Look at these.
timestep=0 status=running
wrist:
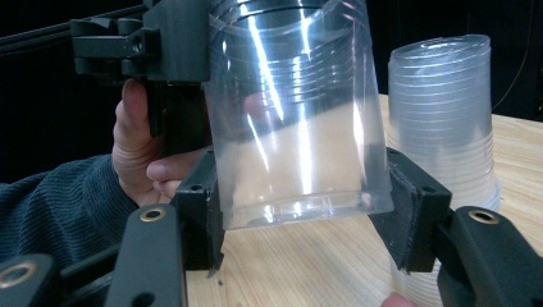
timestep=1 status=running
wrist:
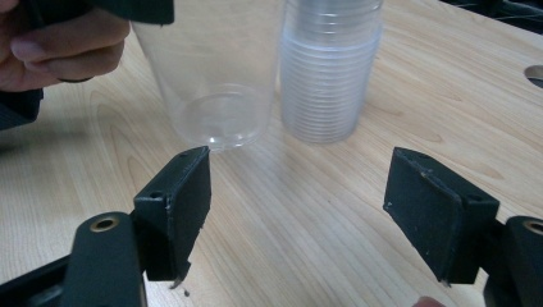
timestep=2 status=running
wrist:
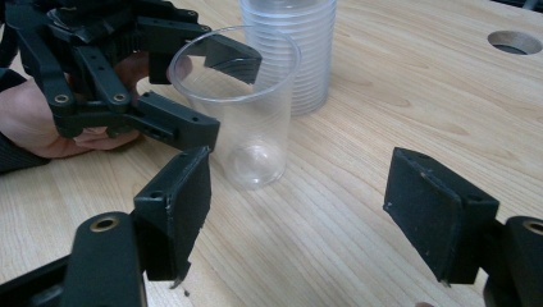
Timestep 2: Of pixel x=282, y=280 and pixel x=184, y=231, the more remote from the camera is pixel x=282, y=280.
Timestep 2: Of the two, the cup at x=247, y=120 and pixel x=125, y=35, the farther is pixel x=125, y=35.
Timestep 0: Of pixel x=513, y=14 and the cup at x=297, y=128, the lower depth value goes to the cup at x=297, y=128.
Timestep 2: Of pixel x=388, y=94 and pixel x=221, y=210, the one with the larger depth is pixel x=388, y=94.
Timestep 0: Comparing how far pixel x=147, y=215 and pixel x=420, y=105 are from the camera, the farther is pixel x=420, y=105.
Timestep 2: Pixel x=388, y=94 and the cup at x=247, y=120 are 17cm apart.
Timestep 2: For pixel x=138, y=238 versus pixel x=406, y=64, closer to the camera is pixel x=138, y=238.
